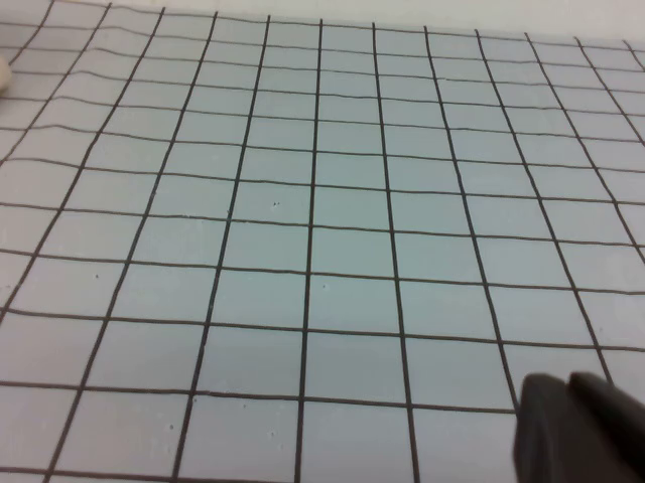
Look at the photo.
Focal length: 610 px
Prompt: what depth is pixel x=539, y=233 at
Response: It's about 381 millimetres away.

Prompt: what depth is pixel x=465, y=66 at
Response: It's about 533 millimetres away.

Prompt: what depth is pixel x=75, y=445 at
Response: It's about 256 millimetres away.

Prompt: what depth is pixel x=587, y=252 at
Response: It's about 372 millimetres away.

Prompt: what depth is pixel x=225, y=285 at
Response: It's about 329 millimetres away.

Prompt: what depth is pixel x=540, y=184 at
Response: It's about 417 millimetres away.

